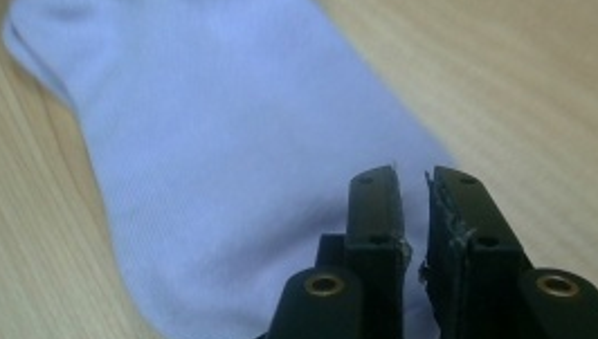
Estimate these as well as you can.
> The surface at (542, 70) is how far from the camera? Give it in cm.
15.2 centimeters
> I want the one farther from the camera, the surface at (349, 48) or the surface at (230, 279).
The surface at (349, 48)
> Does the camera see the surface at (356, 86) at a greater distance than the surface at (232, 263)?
Yes
